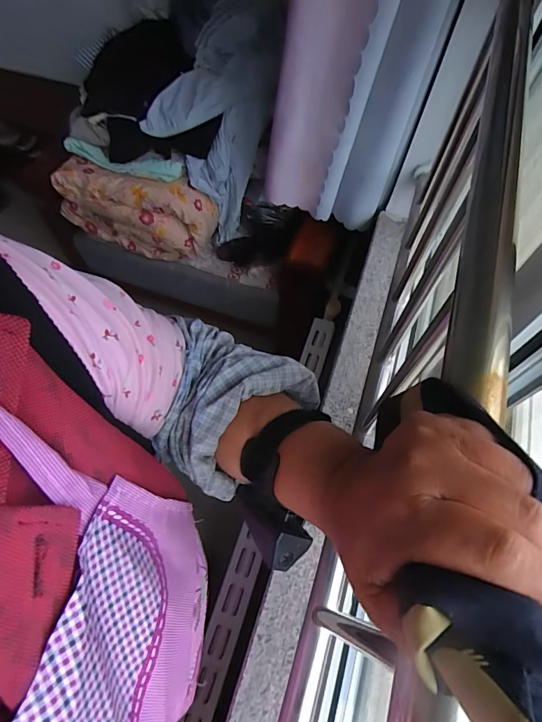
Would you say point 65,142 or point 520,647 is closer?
point 520,647

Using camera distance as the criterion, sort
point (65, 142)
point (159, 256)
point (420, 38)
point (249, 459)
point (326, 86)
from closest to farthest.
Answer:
point (249, 459)
point (420, 38)
point (326, 86)
point (65, 142)
point (159, 256)

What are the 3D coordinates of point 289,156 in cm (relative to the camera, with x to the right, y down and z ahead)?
(4.1, -44.8, 89.3)

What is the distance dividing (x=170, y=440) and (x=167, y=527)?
6.7 centimetres

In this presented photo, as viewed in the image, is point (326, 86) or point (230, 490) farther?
point (326, 86)

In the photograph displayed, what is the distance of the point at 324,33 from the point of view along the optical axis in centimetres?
66.4

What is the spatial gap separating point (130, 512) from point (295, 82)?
799 millimetres

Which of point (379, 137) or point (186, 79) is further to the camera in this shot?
point (186, 79)

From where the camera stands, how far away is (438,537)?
0.156 meters

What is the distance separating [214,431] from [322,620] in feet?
1.071

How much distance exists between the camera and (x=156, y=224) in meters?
1.090

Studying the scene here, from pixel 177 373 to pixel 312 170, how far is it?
75.7 cm

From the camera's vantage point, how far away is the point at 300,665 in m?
0.476

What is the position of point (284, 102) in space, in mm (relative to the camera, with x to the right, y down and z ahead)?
(26, -502, 792)

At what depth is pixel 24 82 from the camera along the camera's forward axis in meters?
1.524

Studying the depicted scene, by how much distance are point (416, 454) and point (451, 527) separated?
3.8 centimetres

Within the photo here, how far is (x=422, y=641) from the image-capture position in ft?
0.451

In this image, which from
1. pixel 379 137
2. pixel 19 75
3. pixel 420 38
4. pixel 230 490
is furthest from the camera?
pixel 19 75

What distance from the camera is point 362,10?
2.091 feet

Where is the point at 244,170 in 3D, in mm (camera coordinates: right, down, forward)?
(-70, -507, 1085)

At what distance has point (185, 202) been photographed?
1057 millimetres

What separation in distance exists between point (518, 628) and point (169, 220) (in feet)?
3.649

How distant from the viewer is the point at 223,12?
96.3 centimetres
